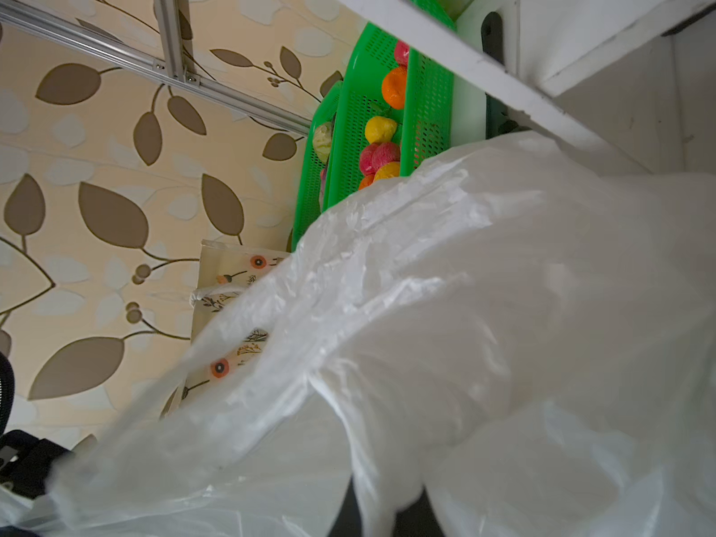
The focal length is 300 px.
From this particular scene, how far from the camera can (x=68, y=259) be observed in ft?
2.17

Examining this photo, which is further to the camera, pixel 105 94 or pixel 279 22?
pixel 105 94

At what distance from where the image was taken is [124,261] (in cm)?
69.6

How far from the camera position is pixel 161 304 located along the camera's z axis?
71.8 centimetres

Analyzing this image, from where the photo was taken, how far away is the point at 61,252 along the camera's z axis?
2.153ft

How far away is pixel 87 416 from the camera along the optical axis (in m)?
0.66

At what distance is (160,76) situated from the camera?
724 millimetres

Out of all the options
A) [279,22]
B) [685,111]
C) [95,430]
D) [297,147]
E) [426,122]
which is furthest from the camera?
[297,147]

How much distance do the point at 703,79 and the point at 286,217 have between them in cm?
78.6

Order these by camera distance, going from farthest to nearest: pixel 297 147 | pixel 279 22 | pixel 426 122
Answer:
1. pixel 297 147
2. pixel 279 22
3. pixel 426 122

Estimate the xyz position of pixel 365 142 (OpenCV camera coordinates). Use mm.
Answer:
(19, -236, 594)

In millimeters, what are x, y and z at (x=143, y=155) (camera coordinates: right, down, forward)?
(-476, -238, 718)

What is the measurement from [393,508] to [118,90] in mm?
930

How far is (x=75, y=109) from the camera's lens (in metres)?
0.68

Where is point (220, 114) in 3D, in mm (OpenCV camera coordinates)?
(-341, -365, 786)

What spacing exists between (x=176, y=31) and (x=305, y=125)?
32.7 centimetres

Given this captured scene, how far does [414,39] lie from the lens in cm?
10.0

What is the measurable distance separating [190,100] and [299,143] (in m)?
0.27

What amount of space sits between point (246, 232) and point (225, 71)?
1.134 feet

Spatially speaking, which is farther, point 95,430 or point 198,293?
point 95,430

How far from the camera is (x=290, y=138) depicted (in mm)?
857

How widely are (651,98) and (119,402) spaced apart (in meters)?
0.94

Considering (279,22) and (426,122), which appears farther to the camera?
(279,22)
